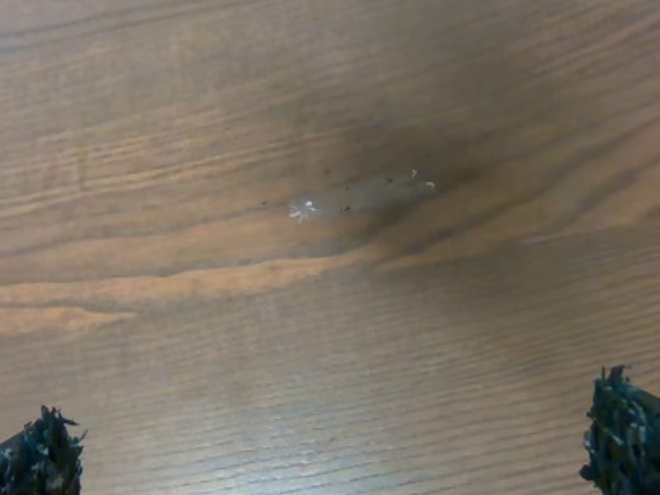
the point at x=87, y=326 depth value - 292 mm
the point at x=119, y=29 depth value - 344 mm
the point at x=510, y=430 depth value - 258 mm
